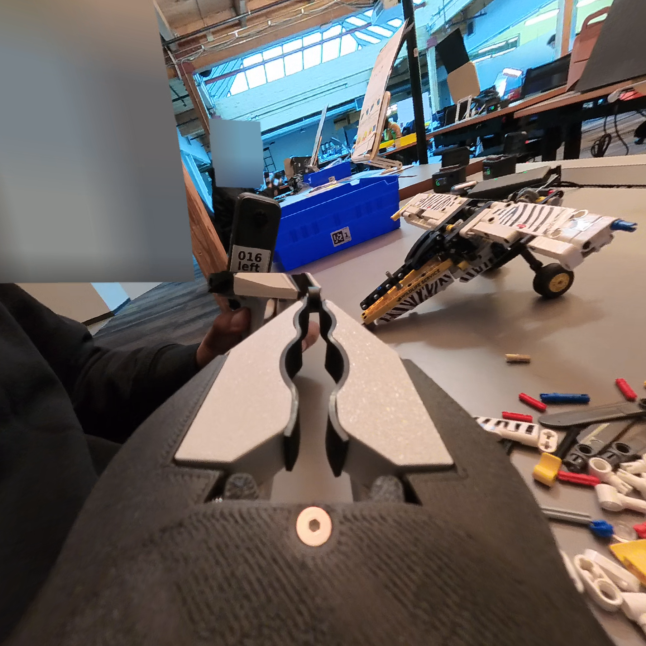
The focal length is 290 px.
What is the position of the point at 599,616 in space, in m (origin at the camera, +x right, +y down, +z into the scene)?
(0.102, 0.109, 0.108)

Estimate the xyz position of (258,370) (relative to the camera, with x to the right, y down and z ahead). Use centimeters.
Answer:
(-2.0, 1.5, 8.8)

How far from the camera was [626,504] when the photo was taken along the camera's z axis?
0.129 m

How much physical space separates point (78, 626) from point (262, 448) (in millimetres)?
36

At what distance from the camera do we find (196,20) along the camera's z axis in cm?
469.2

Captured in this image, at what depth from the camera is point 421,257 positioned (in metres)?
0.285

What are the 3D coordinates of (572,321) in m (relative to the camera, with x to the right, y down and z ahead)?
(0.204, -0.001, 0.243)

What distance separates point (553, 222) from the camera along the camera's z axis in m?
0.197

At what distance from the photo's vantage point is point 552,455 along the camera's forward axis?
0.152 meters

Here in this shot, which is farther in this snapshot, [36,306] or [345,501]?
[36,306]

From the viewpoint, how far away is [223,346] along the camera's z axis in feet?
0.848

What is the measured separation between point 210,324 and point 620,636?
2.554 meters

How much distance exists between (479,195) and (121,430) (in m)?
0.723

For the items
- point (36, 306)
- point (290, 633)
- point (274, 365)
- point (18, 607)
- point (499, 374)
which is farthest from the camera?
point (36, 306)

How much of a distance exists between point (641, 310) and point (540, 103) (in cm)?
252.7

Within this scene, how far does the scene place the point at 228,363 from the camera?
0.298ft

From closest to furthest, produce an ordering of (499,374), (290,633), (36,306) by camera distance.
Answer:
1. (290,633)
2. (499,374)
3. (36,306)

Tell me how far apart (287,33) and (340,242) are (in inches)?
253.80

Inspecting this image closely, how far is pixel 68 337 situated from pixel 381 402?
1.262 ft

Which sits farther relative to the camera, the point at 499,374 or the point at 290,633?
the point at 499,374

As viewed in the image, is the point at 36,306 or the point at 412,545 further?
the point at 36,306

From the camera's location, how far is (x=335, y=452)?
76 millimetres

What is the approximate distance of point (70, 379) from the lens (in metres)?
0.307
